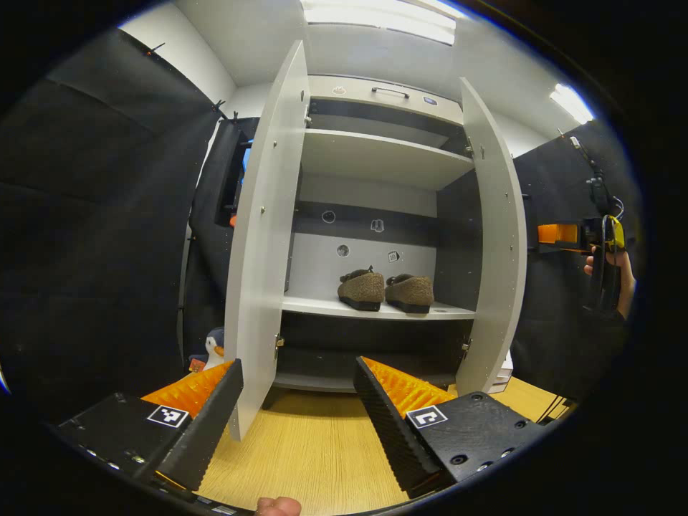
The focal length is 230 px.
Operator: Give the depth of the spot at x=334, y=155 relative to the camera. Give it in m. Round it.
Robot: 0.56 m
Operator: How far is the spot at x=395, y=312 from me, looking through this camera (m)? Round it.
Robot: 0.45 m
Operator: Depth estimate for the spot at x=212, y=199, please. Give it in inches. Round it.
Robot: 34 in
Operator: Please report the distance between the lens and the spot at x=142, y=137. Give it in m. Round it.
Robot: 0.45 m
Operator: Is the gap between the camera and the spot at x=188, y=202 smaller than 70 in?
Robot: Yes
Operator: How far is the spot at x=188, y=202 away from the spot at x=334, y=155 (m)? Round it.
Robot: 0.70 m
